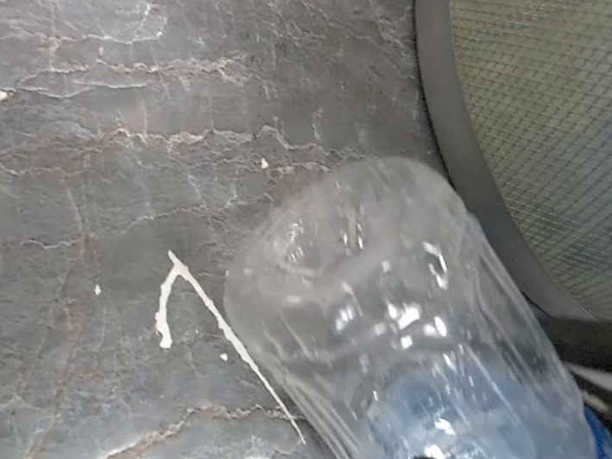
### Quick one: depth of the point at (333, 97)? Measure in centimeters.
22

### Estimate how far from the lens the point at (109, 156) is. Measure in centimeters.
16

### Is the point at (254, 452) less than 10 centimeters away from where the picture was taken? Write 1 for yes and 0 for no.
0

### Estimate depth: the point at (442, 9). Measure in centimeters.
25

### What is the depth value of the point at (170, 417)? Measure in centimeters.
16

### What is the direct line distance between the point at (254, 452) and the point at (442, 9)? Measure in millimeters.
172

